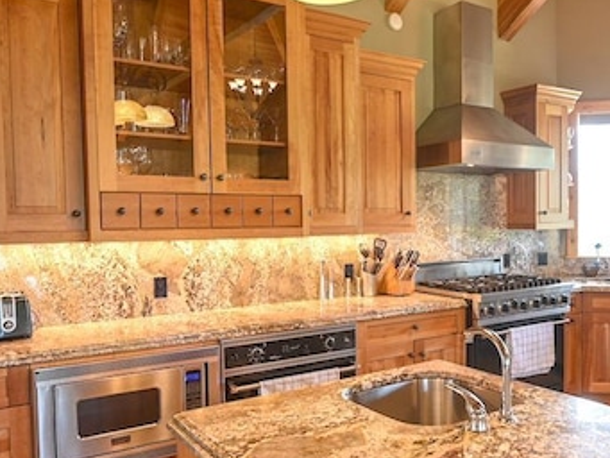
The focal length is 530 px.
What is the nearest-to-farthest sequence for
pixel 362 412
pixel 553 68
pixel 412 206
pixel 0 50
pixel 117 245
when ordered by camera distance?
pixel 362 412 → pixel 0 50 → pixel 117 245 → pixel 412 206 → pixel 553 68

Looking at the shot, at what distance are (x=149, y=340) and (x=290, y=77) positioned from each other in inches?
60.6

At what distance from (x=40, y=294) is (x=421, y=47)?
3114mm

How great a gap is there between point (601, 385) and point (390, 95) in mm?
2749

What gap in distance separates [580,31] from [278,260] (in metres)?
3.52

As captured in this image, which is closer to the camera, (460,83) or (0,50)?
(0,50)

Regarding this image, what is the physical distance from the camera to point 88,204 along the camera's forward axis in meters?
2.41

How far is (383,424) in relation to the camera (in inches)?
53.8

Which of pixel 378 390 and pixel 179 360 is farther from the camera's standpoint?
pixel 179 360

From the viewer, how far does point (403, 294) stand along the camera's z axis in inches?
140

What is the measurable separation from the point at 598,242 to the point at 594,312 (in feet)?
2.75

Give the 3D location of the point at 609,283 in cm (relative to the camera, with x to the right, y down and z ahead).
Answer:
(239, 41, 418)

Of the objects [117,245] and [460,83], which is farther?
[460,83]

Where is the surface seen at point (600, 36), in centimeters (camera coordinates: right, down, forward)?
(260, -170, 452)

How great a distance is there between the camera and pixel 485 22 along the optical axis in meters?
3.95

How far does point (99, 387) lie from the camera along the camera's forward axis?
7.52 feet

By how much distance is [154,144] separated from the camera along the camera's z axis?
8.55ft

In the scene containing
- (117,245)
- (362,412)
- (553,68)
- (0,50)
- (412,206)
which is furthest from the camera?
(553,68)

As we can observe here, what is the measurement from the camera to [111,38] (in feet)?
7.89

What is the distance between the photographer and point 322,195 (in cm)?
314

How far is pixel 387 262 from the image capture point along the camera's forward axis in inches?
142

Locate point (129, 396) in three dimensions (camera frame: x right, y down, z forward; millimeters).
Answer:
(-760, 717, 2382)

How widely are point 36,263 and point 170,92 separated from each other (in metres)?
1.08
